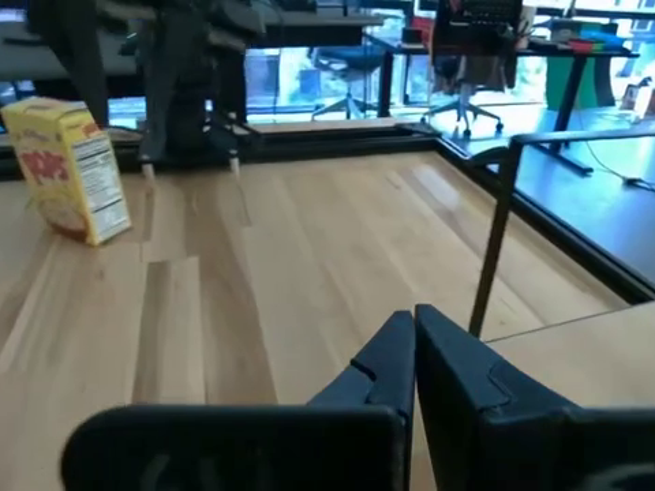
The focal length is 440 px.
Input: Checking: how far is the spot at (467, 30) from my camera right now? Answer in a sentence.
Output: The distance from the camera to the spot at (467, 30) is 2.163 meters.
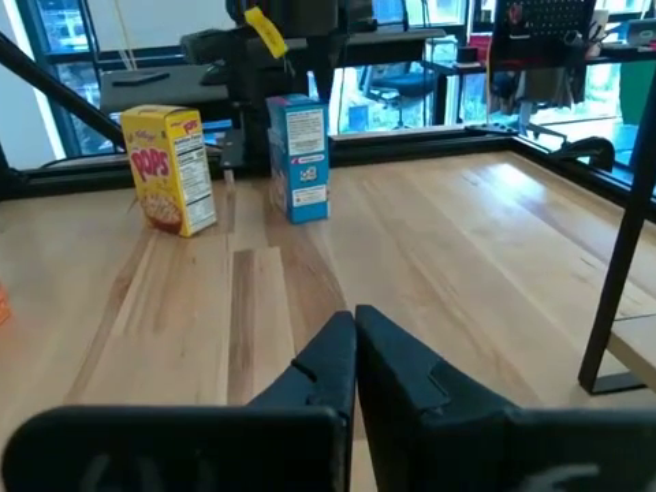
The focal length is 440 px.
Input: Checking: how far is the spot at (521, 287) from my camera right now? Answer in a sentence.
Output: The distance from the camera to the spot at (521, 287) is 0.353 meters.
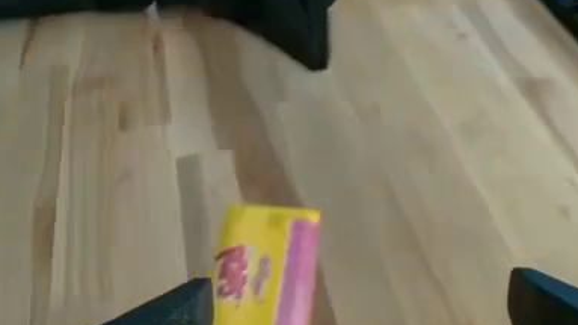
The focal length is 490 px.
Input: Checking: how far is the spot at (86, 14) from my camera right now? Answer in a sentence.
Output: The distance from the camera to the spot at (86, 14) is 0.529 meters.
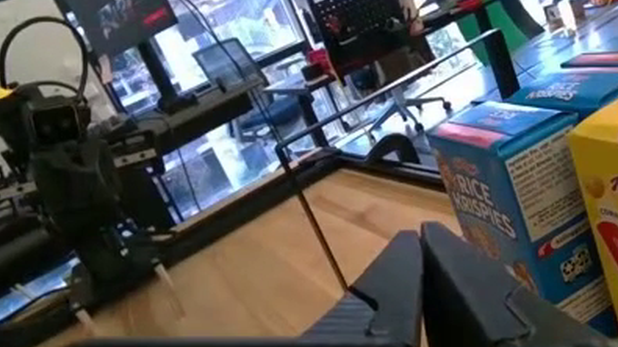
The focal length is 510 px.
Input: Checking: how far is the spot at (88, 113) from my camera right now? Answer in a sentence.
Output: The distance from the camera to the spot at (88, 113) is 0.591 meters.
